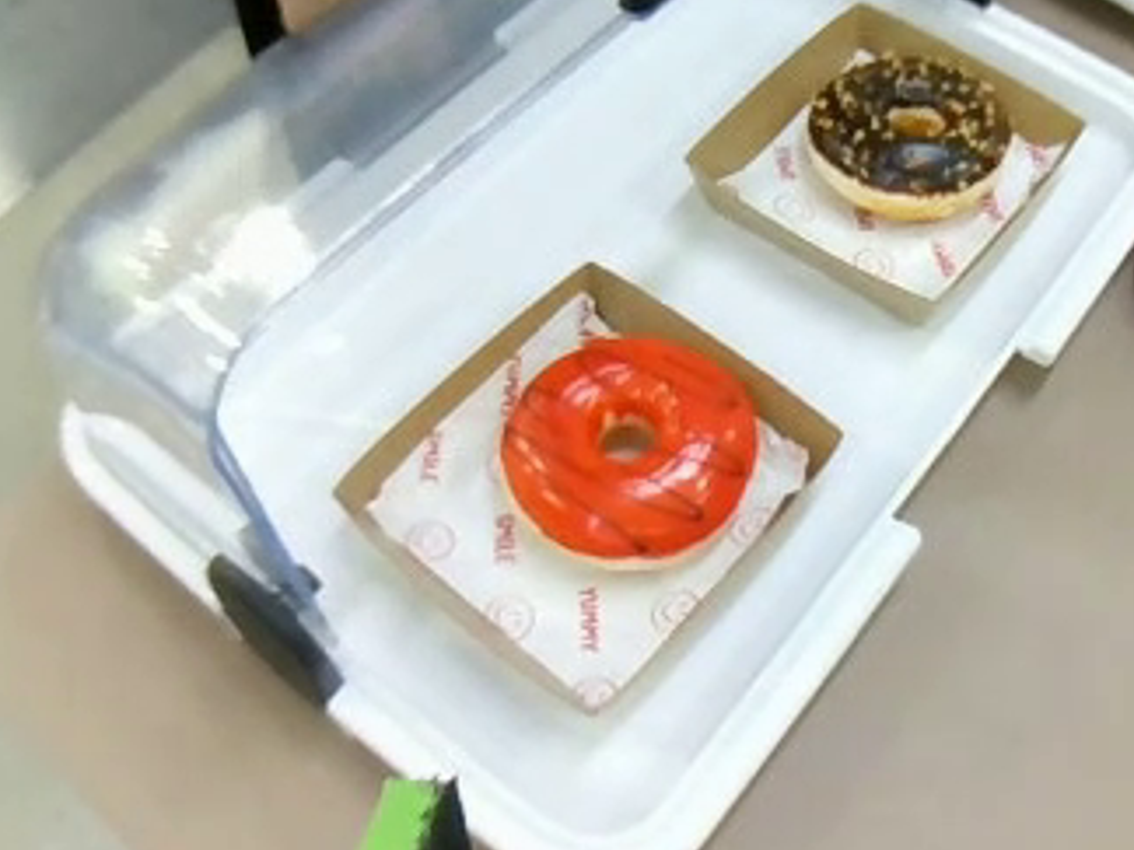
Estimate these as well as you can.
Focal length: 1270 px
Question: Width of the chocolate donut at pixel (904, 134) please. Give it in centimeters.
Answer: 9.3 cm

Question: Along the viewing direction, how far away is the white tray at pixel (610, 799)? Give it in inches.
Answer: 16.4 in

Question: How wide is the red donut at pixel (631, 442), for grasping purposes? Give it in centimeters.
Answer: 8.9 cm

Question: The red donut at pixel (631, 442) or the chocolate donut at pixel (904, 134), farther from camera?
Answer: the chocolate donut

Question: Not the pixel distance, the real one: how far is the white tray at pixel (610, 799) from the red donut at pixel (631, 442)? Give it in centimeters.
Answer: 13.1 cm

